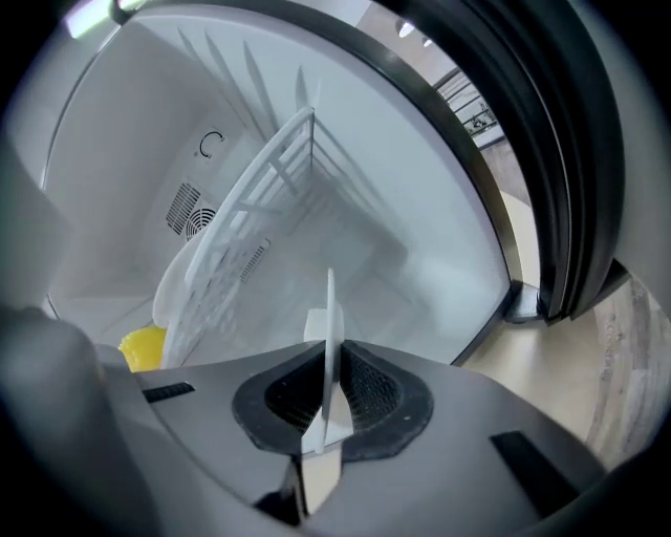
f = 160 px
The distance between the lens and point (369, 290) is 8.3 inches.
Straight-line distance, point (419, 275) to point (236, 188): 6.8 inches.
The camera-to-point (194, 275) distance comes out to 3.2 inches.
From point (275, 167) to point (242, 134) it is 7.4 inches.
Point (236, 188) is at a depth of 3.0 inches.
